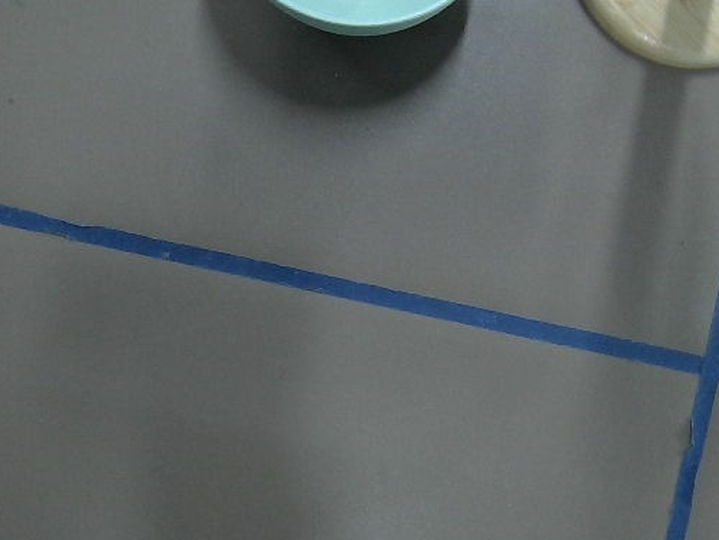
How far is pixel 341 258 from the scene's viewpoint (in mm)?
340

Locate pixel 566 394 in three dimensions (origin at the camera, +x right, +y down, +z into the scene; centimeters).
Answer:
(10.7, 6.5, 34.3)

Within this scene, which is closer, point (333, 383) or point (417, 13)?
point (417, 13)

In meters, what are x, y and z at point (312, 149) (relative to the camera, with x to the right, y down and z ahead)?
(-0.024, -0.062, 0.340)

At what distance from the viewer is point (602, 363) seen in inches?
13.53

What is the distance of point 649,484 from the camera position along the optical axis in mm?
344

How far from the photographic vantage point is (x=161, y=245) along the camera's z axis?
33.6 centimetres

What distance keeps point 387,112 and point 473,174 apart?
5.4cm

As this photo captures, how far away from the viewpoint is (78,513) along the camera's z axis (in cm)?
33.4

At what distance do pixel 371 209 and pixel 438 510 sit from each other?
15.9cm

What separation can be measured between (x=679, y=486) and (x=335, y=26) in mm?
288

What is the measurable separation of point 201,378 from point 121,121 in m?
0.137

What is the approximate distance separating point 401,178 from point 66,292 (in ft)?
0.590

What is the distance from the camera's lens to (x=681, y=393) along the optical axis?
0.345 metres

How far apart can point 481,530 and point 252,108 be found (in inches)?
9.72

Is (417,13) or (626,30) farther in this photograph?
(626,30)

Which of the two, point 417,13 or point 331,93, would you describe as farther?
point 331,93

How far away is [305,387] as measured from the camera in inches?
13.32

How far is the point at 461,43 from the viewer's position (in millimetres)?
343

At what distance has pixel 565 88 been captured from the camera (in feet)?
1.129

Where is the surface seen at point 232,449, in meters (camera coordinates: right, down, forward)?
(-0.064, 0.091, 0.337)
